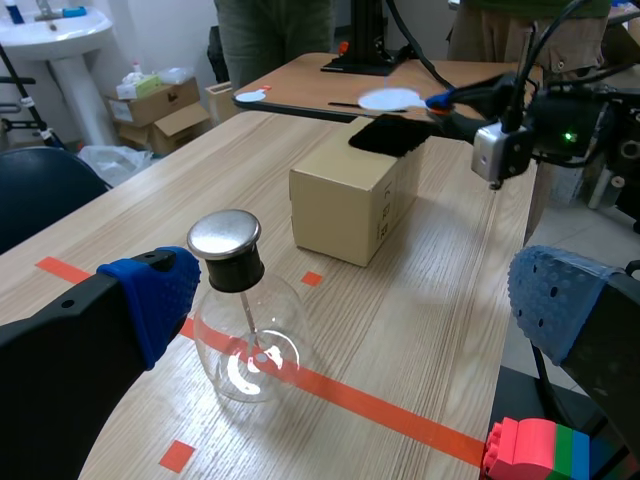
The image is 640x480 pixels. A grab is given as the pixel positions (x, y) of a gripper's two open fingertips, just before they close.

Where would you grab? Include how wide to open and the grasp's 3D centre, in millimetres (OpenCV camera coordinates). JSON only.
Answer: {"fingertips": [[189, 294], [281, 245]], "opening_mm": 74, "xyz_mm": [-60, 15, 277]}

